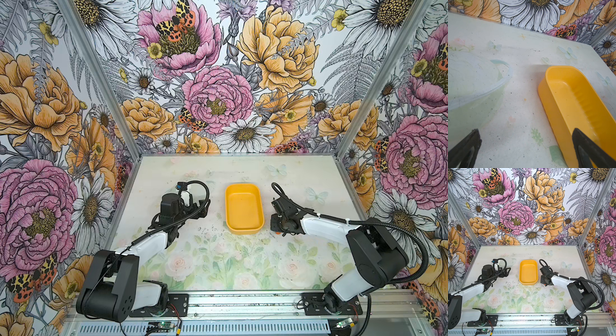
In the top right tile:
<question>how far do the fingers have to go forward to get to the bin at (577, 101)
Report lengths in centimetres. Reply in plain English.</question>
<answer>Depth-wise, along the approach, the bin at (577, 101) lies in front of the fingers by 18.8 cm.</answer>
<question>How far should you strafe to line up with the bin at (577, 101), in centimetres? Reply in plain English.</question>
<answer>The TCP must translate sideways to align with the bin at (577, 101), by 16.6 cm to the right.</answer>
